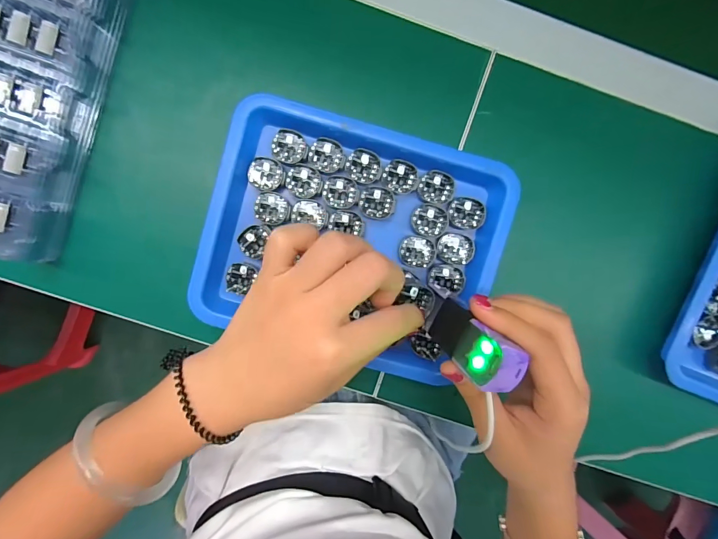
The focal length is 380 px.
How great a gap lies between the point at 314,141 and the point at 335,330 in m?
0.17

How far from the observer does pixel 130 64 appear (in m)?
0.28

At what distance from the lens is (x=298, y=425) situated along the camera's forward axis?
13.85 inches

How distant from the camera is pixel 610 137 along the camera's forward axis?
323 millimetres

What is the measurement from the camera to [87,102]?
27.2 centimetres

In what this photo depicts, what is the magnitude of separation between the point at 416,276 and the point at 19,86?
319mm

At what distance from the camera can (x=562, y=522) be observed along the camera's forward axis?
246mm

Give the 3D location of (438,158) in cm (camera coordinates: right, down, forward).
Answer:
(6.1, -8.5, 28.8)

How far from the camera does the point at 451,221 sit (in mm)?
298

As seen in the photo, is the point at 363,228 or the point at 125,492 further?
the point at 363,228

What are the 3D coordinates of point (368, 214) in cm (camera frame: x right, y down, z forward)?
(0.7, -4.4, 29.4)

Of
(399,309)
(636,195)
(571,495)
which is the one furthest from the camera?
(636,195)

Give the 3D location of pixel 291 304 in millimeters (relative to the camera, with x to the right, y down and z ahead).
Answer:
(-33, 17, 182)

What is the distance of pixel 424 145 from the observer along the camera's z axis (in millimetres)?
287

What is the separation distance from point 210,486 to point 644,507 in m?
1.24

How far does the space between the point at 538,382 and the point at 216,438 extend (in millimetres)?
174

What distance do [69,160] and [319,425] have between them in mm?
298

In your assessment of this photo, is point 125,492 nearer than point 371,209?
Yes

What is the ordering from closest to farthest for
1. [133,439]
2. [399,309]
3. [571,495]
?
[399,309] < [133,439] < [571,495]

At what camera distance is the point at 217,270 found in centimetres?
28.3

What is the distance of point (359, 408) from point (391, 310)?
0.20m

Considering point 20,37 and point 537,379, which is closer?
point 537,379

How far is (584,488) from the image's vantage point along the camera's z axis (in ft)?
4.11
